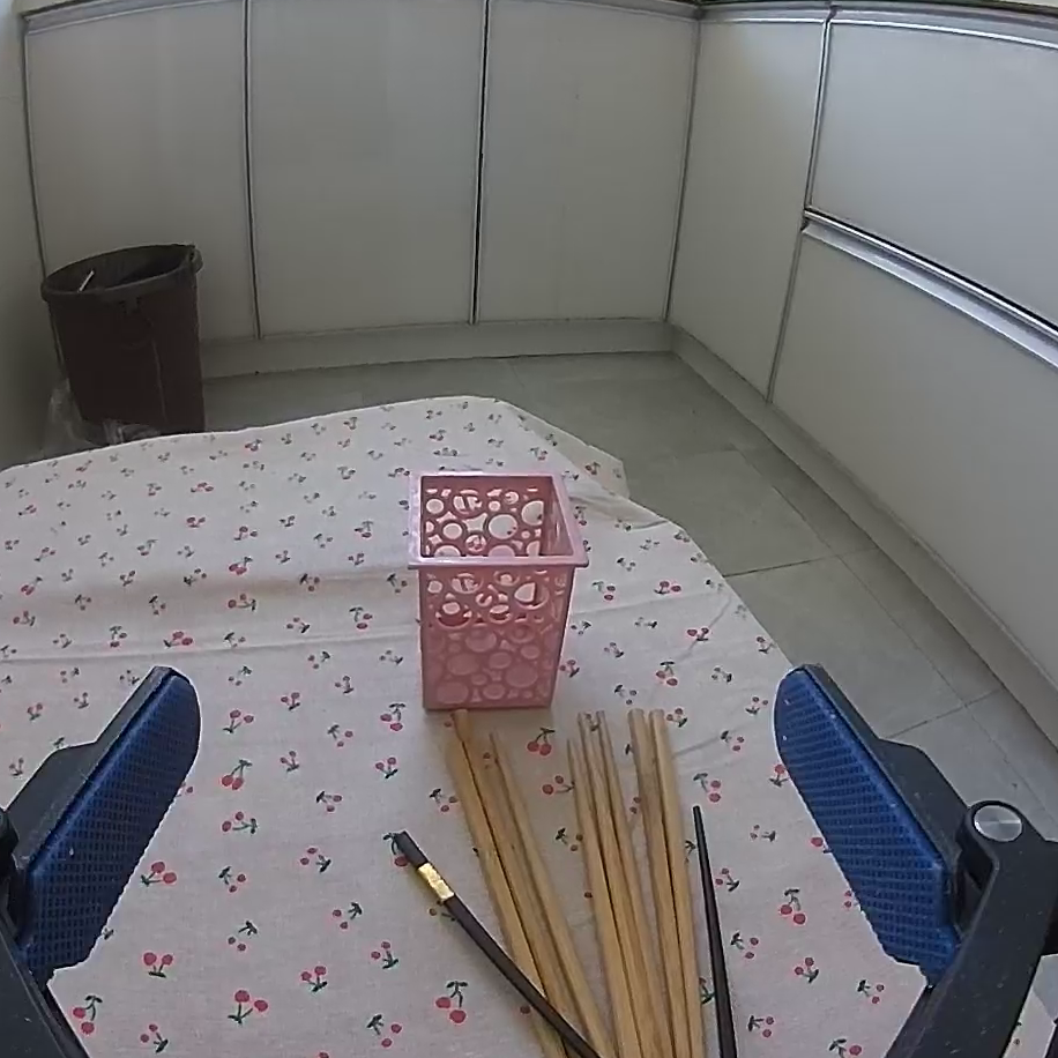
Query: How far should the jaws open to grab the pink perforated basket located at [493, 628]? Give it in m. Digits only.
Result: 0.068
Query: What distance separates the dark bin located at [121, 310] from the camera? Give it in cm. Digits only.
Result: 88.1
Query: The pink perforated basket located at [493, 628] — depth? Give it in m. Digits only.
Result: 0.329
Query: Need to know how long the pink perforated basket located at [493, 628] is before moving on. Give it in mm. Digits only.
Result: 121
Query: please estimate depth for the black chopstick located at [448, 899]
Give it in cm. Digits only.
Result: 26.2
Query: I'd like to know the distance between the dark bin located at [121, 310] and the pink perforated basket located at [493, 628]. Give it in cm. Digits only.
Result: 81.4
